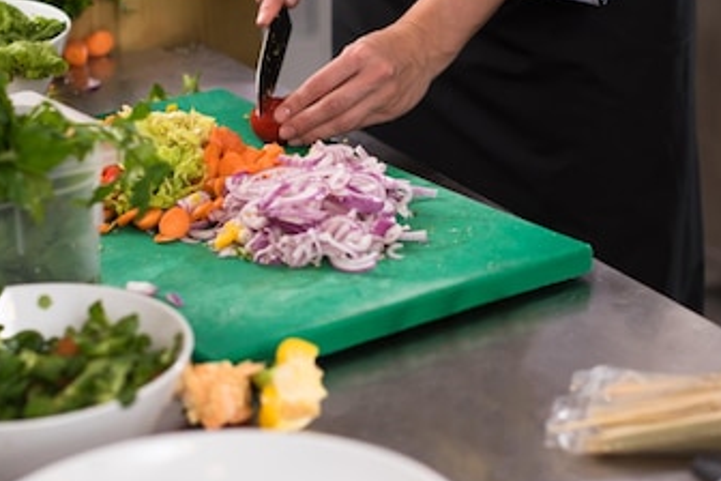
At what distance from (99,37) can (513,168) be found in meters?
0.57

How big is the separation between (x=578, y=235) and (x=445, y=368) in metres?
0.80

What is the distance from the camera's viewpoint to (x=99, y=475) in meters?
1.07

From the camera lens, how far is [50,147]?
130 centimetres

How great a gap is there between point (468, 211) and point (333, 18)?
0.86 meters

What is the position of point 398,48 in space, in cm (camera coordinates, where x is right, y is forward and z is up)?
(4, 178, 20)

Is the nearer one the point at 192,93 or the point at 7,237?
the point at 7,237

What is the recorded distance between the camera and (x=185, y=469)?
1.08 m

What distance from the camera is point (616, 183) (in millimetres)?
2191

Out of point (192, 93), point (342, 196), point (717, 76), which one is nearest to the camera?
point (342, 196)

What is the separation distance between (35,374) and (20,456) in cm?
9

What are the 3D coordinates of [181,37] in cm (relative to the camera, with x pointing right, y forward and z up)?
(-25, 237, 28)

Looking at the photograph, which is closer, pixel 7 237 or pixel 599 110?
pixel 7 237

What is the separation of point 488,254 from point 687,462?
0.35 metres

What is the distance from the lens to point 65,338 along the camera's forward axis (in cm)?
127

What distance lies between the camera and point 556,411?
1322 millimetres

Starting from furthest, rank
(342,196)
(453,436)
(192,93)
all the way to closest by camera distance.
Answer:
(192,93), (342,196), (453,436)

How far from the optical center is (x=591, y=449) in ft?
4.14

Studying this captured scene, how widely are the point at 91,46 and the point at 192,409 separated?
1.08 m

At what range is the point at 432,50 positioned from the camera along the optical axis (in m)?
1.83

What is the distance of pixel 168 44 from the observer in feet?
7.74

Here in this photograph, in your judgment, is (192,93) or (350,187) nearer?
(350,187)

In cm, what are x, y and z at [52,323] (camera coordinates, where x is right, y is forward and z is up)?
(-23, 131, -6)
